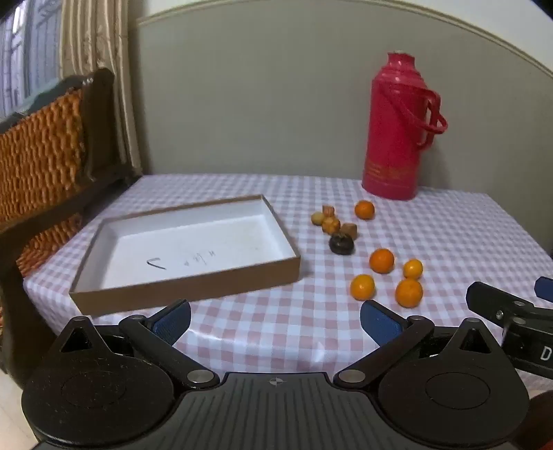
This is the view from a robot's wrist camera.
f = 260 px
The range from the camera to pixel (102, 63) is 55.1 centimeters.
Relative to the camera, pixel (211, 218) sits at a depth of 49.6 centimeters.
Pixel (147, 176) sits 76.3 centimeters from the camera.
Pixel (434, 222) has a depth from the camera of 49.9 centimeters.
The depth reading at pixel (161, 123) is 72.1 centimeters.
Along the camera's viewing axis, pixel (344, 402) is 5.1 centimeters out.
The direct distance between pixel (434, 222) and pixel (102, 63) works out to 106.2 centimeters.
